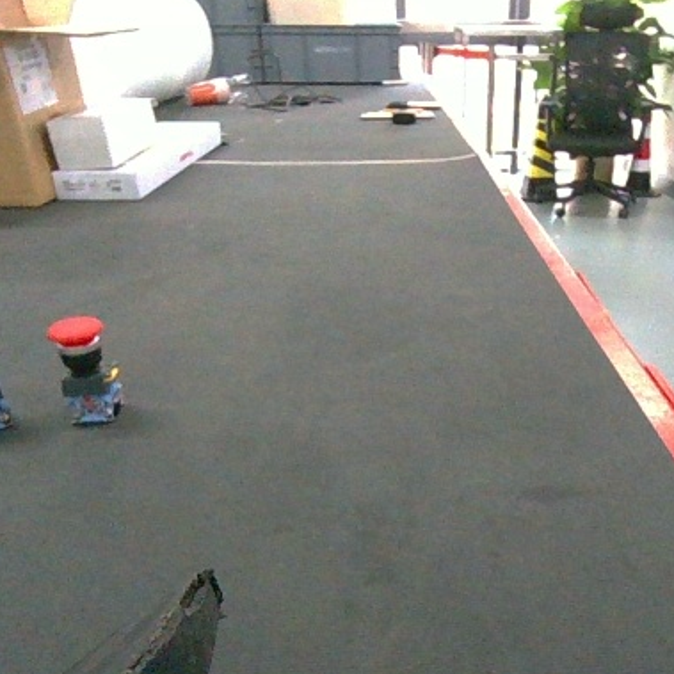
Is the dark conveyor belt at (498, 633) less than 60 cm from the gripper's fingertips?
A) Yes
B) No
A
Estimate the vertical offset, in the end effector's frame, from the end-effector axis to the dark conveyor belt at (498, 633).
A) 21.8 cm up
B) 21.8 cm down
B
